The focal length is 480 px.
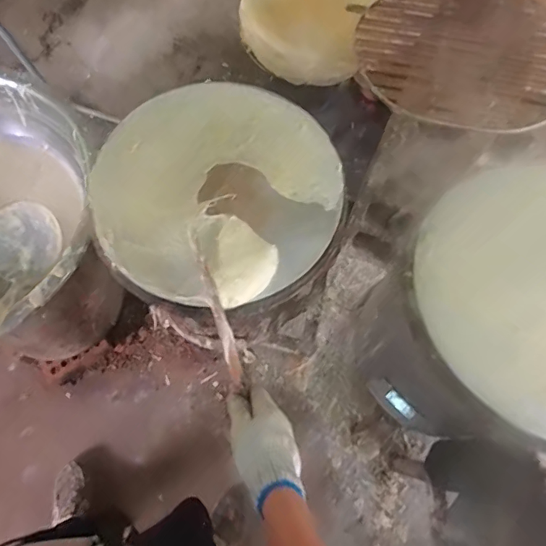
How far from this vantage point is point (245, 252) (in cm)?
68.7

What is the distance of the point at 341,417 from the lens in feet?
4.699

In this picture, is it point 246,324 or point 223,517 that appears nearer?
point 246,324

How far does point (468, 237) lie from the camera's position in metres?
0.719

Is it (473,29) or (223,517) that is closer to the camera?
(473,29)

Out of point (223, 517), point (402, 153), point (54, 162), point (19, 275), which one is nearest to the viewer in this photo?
point (19, 275)

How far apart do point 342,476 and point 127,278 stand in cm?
96.4

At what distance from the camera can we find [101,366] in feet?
4.711

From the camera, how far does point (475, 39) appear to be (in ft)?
2.870

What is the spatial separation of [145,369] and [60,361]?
24.0 cm

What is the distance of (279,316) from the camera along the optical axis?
1.007 metres

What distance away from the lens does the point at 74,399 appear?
141.5cm

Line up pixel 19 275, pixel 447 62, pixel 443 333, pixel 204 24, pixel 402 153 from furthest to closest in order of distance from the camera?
pixel 204 24 → pixel 402 153 → pixel 447 62 → pixel 443 333 → pixel 19 275

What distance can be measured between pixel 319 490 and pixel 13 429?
87.8 cm

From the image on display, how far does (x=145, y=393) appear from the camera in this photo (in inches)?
56.23

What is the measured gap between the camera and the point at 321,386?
145.9cm

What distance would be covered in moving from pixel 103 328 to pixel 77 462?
37.6 centimetres

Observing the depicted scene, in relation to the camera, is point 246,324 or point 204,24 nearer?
point 246,324

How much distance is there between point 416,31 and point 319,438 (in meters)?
1.049

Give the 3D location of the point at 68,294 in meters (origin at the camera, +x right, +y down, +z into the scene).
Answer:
(-0.454, 0.046, 1.031)

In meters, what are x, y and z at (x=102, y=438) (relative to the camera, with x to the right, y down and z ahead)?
(-0.493, 0.468, 1.392)

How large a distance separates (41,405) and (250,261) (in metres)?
1.055

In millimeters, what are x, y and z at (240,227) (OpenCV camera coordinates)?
(-51, -70, 705)
